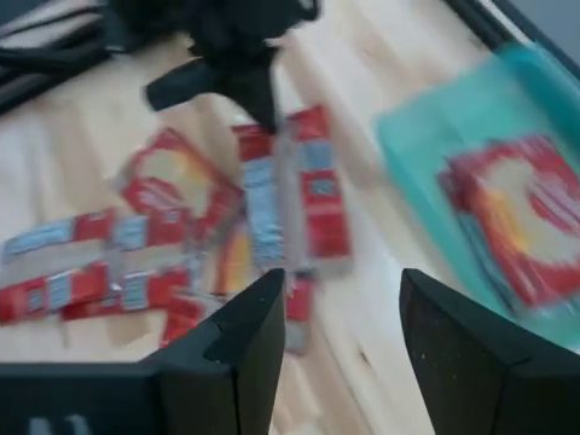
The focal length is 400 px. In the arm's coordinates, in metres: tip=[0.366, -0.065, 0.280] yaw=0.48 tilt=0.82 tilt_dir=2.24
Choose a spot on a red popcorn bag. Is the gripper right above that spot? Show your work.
Red popcorn bag: pixel (562, 249)
Going straight down, the gripper lands at: (380, 370)
Offset right in the image ~ 0.157 m
Offset up in the image ~ 0.087 m
Image right, in the arm's axes = (cos(yaw), sin(yaw)) = (cos(0.48), sin(0.48)) = (0.887, 0.462)
Image up, in the arm's axes = (-sin(yaw), cos(yaw)) = (-0.462, 0.887)
Move = offset right * image right + offset up * image up = 0.157 * (0.887, 0.462) + 0.087 * (-0.462, 0.887) = (0.099, 0.150) m
Target = tip + move = (0.366, -0.065) + (0.099, 0.150) = (0.465, 0.085) m
Distance to move = sqrt(0.099**2 + 0.150**2) = 0.180 m
Lined up (within 0.02 m)? 0.180 >= 0.02, so no
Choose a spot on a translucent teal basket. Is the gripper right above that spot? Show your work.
Translucent teal basket: pixel (518, 97)
Going straight down, the gripper lands at: (380, 370)
Offset right in the image ~ 0.173 m
Offset up in the image ~ 0.278 m
Image right, in the arm's axes = (cos(yaw), sin(yaw)) = (cos(0.48), sin(0.48)) = (0.887, 0.462)
Image up, in the arm's axes = (-sin(yaw), cos(yaw)) = (-0.462, 0.887)
Move = offset right * image right + offset up * image up = 0.173 * (0.887, 0.462) + 0.278 * (-0.462, 0.887) = (0.025, 0.327) m
Target = tip + move = (0.366, -0.065) + (0.025, 0.327) = (0.391, 0.262) m
Distance to move = sqrt(0.025**2 + 0.327**2) = 0.328 m
Lined up (within 0.02 m)? 0.328 >= 0.02, so no
